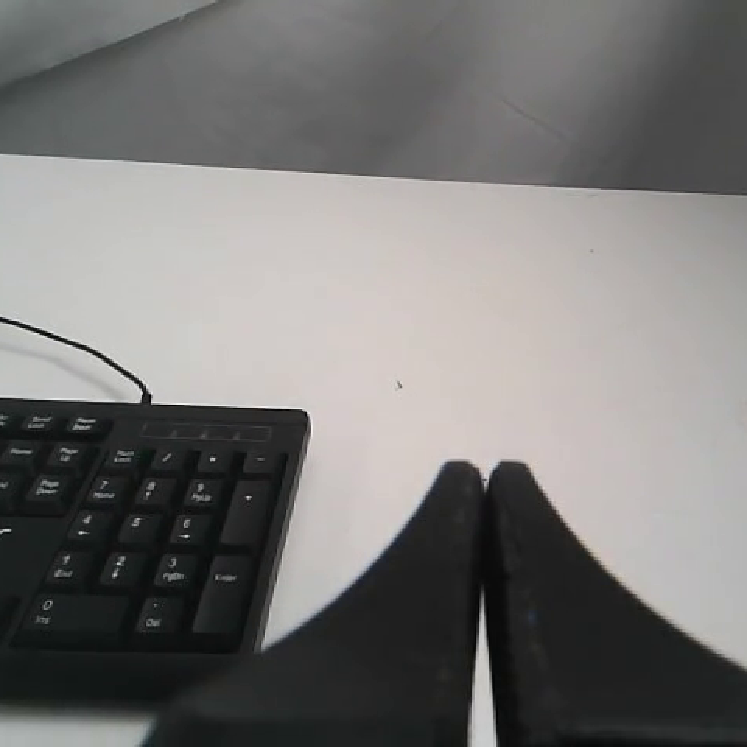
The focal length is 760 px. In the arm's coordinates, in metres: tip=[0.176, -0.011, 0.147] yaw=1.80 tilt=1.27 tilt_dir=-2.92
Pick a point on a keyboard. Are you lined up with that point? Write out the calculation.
Keyboard: at (131, 520)
Where the gripper would land if lowered vertically: below the picture
Error right in the picture ≈ -0.127 m
Error up in the picture ≈ 0.125 m
Picture right, in the arm's axes = (cos(yaw), sin(yaw)) = (cos(1.80), sin(1.80)) = (-0.227, 0.974)
Picture up, in the arm's axes = (-sin(yaw), cos(yaw)) = (-0.974, -0.227)
Move = error right * picture right + error up * picture up = -0.127 * (-0.227, 0.974) + 0.125 * (-0.974, -0.227) = (-0.093, -0.152) m
New position = tip + move = (0.176, -0.011) + (-0.093, -0.152) = (0.083, -0.163) m
Distance to move = sqrt((-0.093)^2 + (-0.152)^2) = 0.178 m
Lined up (within 0.02 m)? 0.178 >= 0.02, so no
